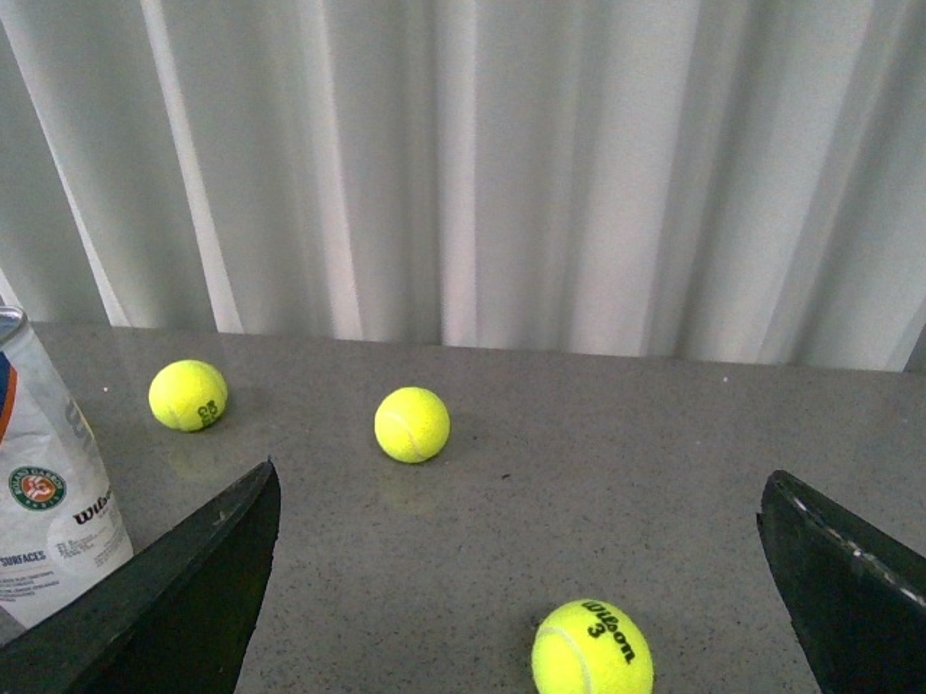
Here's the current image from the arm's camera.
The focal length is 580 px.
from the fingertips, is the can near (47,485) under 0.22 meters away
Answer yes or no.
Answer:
no
